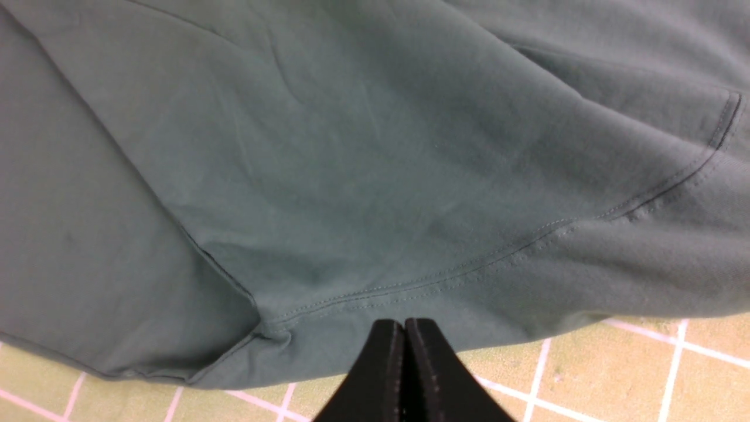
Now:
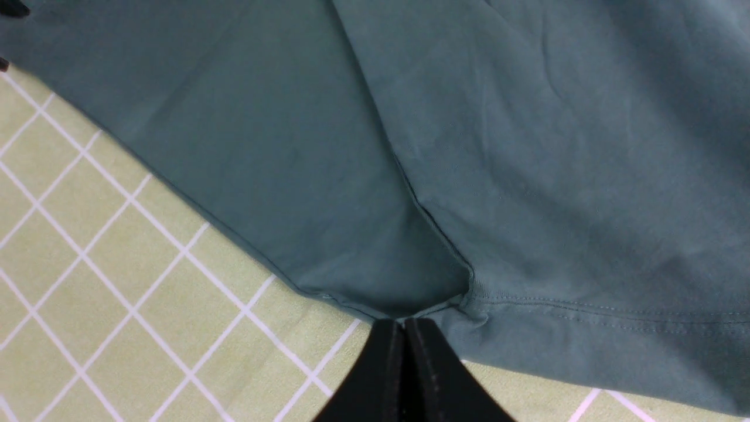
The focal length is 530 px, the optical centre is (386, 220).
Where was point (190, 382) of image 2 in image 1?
out of view
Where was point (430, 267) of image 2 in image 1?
[230, 305]
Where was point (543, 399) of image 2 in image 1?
hidden
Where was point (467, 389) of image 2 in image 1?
on the gripper
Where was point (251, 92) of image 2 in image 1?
[8, 189]
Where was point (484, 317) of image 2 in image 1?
[286, 336]
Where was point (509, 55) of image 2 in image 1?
[247, 77]
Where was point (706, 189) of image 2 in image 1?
[449, 147]
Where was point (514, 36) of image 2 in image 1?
[246, 57]
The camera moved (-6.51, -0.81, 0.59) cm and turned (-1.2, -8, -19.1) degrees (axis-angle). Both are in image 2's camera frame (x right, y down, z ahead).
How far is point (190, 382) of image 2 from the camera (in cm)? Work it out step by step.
Same point in image 1: out of view, so can't triangulate
Depth by eye ~ 25.9 cm
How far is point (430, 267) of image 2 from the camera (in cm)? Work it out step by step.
Same point in image 1: (230, 305)
Lens distortion: small
With the camera's turn undone = (230, 305) rotated by (1.2, 8, 19.1) degrees = (290, 249)
Parallax in x = 290 - 430 = -140 px
Pixels from centre = 290 - 386 = -96 px
Depth = (focal length * move right - pixels from centre * move ahead) / parallax = (530 * (-6.51) - (-96) * 0.59) / (-140) = (-3450.3 - (-56.64)) / (-140) = -3393.66 / (-140) = 24.2 cm
